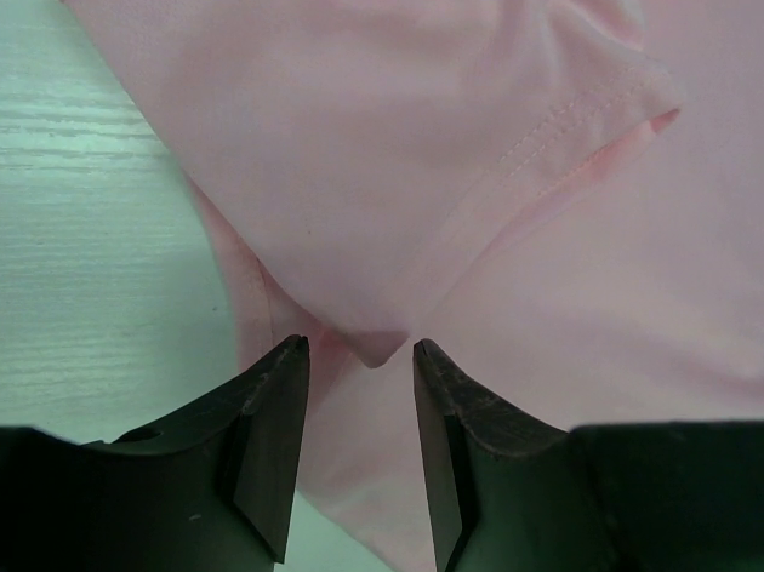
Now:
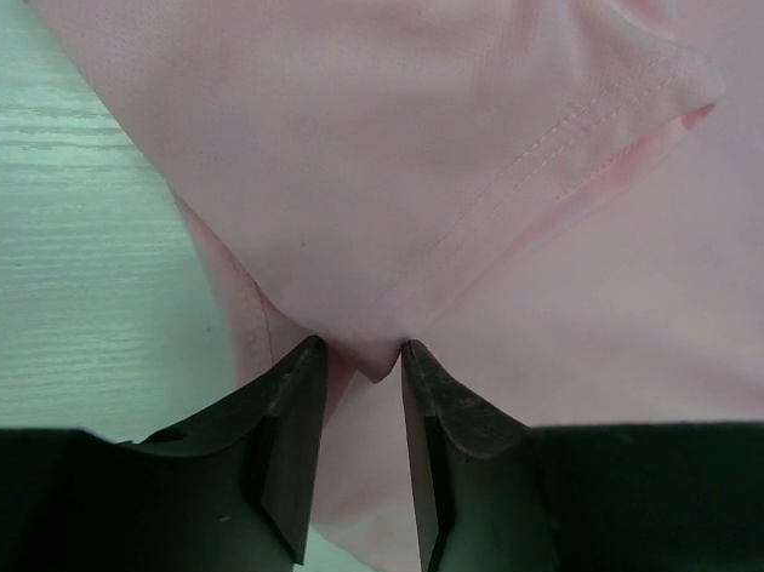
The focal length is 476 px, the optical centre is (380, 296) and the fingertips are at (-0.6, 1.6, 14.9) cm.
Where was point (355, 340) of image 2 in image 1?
[355, 330]
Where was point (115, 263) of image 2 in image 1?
[129, 243]
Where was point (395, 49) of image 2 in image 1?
[390, 54]
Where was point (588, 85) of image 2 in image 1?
[566, 90]
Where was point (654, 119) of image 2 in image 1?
[625, 122]
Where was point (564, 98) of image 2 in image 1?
[544, 102]
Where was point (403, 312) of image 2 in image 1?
[400, 303]
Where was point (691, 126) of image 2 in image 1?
[659, 130]
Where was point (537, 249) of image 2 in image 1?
[522, 242]
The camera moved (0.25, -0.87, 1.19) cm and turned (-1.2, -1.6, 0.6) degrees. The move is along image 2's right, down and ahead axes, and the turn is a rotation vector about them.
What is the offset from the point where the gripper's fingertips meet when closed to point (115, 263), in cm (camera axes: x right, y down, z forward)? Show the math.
In image 1: (129, 243)
Lens distortion: small
Without the rotation = (129, 243) rotated by (1.2, 1.6, -0.6) degrees = (145, 236)
Disparity in x = 145 - 115 = 30 px
Pixels from centre = 145 - 380 = -235 px
Depth = (focal length * move right - pixels from centre * move ahead) / disparity = (476 * 0.25 - (-235) * 1.19) / 30 = (119 - (-279.65)) / 30 = 398.65 / 30 = 13.3 cm
Right of the camera = (x - centre x) * depth / focal length = (115 - 380) * 13.3 / 476 = -7.4 cm
Down from the camera = (y - centre y) * depth / focal length = (263 - 296) * 13.3 / 476 = -0.9 cm
From the fingertips = (right, down, depth) - fingertips = (-7.4, -0.9, 13.3) - (-0.6, 1.6, 14.9) = (-6.8, -2.5, -1.6) cm
Between the fingers? no
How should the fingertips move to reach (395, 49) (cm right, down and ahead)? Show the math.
In image 1: (390, 54)
Lens distortion: small
Without the rotation = (390, 54) rotated by (1.2, 1.6, -0.6) degrees = (401, 41)
Disparity in y = 41 - 49 = -8 px, too small to triangulate
Depth ~ 13.2 cm
Right of the camera = (x - centre x) * depth / focal length = (395 - 380) * 13.2 / 476 = 0.4 cm
Down from the camera = (y - centre y) * depth / focal length = (49 - 296) * 13.2 / 476 = -6.8 cm
From the fingertips = (right, down, depth) - fingertips = (0.4, -6.8, 13.2) - (-0.6, 1.6, 14.9) = (1.0, -8.4, -1.7) cm
Between the fingers? no
